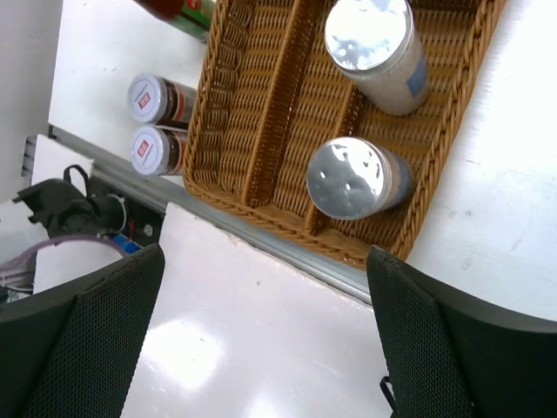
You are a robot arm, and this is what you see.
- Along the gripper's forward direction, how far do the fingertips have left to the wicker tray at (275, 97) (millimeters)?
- 257 millimeters
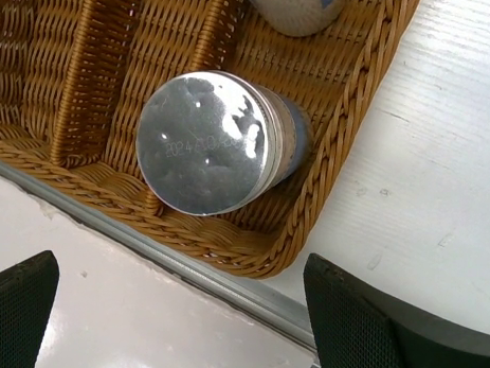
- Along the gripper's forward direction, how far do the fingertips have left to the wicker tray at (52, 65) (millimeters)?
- 244 millimeters
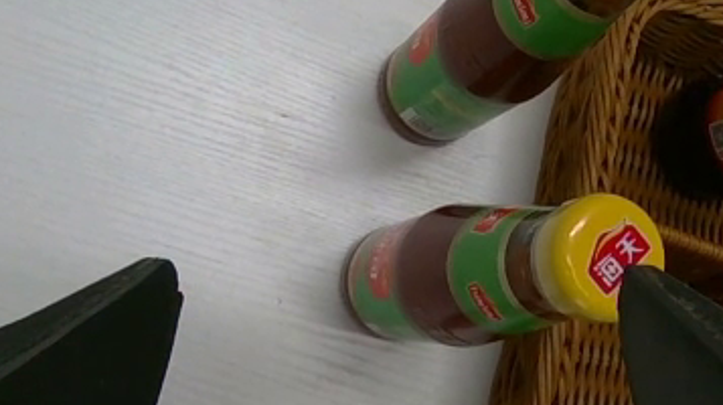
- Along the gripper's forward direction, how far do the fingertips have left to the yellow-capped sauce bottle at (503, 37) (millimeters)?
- 134 millimeters
